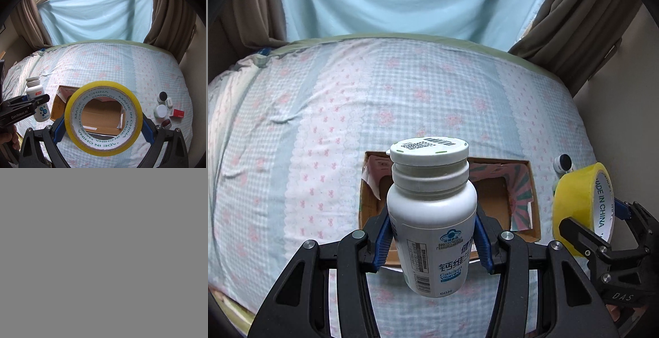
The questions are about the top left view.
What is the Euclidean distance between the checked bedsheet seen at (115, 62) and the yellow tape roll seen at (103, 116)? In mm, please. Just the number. 307
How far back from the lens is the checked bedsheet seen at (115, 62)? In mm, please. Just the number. 446
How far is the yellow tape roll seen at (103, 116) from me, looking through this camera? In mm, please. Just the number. 334
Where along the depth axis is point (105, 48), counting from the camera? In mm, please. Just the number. 505
